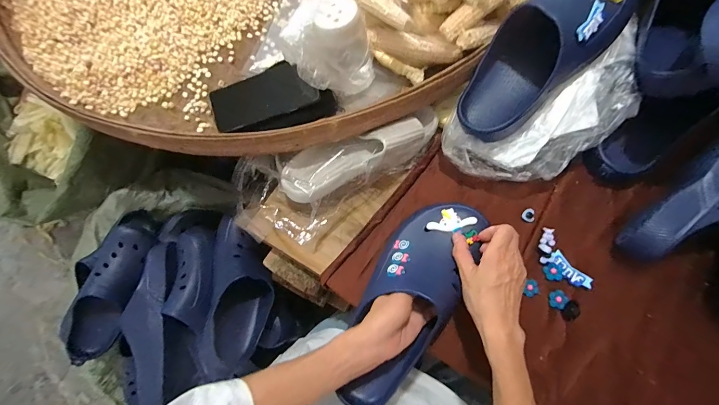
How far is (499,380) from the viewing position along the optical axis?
363mm

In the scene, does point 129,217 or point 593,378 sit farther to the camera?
point 129,217

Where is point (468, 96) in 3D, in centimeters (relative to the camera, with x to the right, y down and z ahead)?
(16.6, -16.1, 51.8)

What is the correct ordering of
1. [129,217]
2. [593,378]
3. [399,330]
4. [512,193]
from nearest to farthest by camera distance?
[399,330], [593,378], [512,193], [129,217]

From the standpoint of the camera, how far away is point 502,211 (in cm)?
53.2

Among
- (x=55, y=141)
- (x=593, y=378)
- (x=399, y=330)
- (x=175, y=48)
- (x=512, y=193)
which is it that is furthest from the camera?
(x=55, y=141)

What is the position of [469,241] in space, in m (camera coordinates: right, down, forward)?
(0.146, 0.051, 0.451)

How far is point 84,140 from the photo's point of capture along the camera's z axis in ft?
2.92

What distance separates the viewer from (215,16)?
2.081 feet

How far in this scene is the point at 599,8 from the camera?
17.20 inches

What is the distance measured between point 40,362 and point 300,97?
1.39 m

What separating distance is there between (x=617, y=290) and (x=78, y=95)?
36.32 inches

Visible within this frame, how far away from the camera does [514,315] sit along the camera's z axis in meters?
0.38

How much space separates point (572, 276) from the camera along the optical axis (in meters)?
0.48

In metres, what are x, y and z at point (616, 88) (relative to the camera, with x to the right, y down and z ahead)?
(0.371, -0.165, 0.490)

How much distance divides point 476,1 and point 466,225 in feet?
1.01

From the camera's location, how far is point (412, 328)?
0.42 meters

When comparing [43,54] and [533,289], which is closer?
[533,289]

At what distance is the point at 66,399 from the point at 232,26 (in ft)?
4.55

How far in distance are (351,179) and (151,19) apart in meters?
0.51

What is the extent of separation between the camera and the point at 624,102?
1.606 feet

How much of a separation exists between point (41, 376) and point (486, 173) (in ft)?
5.33

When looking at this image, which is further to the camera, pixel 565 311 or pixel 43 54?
pixel 43 54
